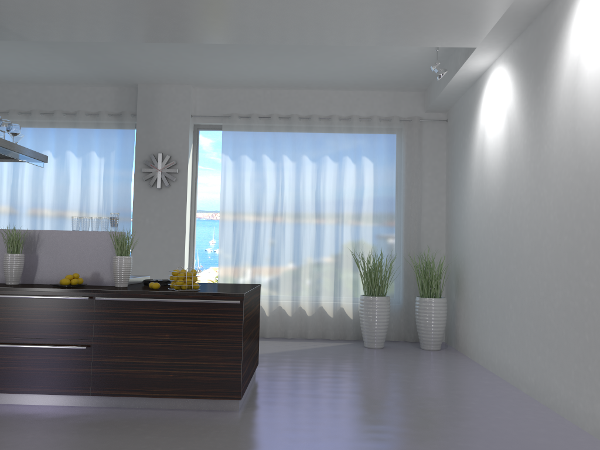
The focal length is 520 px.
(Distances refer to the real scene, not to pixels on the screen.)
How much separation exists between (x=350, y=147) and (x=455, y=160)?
1.43 meters

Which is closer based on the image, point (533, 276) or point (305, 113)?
point (533, 276)

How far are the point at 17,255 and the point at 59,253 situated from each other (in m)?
0.31

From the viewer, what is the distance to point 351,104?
24.2ft

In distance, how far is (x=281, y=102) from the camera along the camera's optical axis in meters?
7.40

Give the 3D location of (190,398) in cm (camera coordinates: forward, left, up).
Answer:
(373, 78, -124)

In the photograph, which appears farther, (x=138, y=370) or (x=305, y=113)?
(x=305, y=113)

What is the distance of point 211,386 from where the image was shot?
12.2 ft

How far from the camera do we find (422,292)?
661cm

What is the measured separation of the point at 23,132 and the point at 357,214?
16.0 ft

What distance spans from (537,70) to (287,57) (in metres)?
2.91

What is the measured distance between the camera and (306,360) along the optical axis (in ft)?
18.6

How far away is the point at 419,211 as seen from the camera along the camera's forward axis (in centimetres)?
719

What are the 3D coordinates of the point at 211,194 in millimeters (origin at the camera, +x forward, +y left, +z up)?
(7474, 1268, 442)

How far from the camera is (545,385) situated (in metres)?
4.10

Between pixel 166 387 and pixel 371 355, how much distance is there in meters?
2.95

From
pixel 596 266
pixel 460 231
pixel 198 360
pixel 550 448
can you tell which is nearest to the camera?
pixel 550 448

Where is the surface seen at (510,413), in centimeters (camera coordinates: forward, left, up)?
(386, -156, -140)

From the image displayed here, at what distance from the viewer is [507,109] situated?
16.5 feet

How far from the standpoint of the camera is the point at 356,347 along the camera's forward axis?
21.6 ft

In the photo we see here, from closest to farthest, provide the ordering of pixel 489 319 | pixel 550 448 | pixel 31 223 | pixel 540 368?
pixel 550 448
pixel 540 368
pixel 489 319
pixel 31 223

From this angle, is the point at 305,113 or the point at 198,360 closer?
the point at 198,360

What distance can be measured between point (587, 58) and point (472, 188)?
2.60 m
